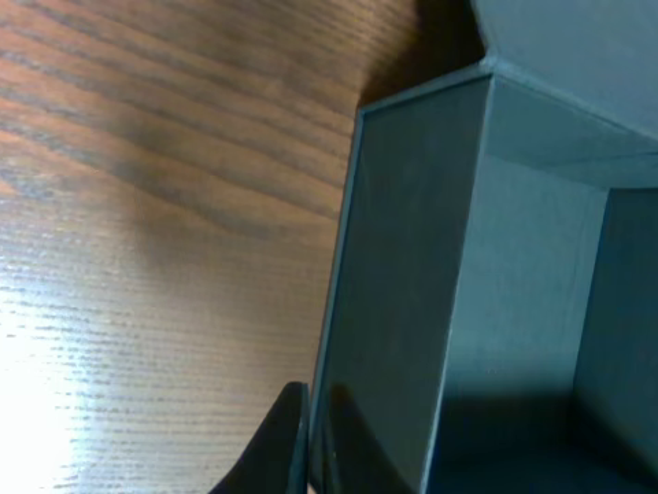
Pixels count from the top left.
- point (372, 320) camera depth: 18.6 cm
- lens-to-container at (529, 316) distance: 28.0 cm
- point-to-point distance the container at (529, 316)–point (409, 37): 18.0 cm
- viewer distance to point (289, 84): 19.8 cm
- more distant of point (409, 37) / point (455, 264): point (409, 37)
